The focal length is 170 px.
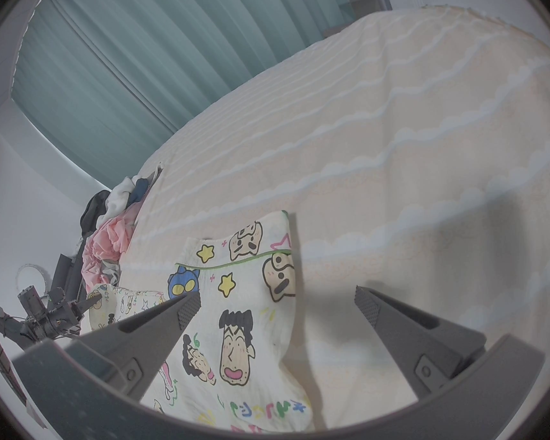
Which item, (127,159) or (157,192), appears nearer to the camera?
(157,192)

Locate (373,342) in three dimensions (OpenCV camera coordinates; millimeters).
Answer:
(61, 77, 81)

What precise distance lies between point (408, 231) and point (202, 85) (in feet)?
4.747

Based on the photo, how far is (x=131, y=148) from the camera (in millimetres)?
1299

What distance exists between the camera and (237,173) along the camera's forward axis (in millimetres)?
250

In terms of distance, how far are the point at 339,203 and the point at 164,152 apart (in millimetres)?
1016

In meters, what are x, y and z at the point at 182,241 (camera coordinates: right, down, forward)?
(-0.147, 0.036, 0.242)

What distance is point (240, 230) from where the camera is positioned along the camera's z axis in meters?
0.187

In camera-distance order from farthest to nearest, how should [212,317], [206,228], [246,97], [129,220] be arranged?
[246,97] → [129,220] → [206,228] → [212,317]

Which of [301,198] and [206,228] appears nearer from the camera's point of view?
[301,198]

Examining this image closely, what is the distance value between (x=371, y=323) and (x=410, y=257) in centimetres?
5.2

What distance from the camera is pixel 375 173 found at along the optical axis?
13.1cm

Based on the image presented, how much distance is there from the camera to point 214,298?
0.160m

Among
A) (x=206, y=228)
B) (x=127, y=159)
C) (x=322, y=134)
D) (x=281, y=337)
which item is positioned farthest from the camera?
(x=127, y=159)

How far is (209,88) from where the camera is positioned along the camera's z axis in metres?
0.963

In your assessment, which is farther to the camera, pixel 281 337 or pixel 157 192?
pixel 157 192

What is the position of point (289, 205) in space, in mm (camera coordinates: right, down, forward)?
(15, -14, 168)

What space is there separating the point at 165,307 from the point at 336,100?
1.006 feet

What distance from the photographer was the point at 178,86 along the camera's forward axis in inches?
35.80

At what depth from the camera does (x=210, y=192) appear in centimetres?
26.8

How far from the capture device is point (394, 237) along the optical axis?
10.3cm

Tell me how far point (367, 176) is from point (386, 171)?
0.056ft

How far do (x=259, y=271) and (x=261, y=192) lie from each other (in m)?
0.097
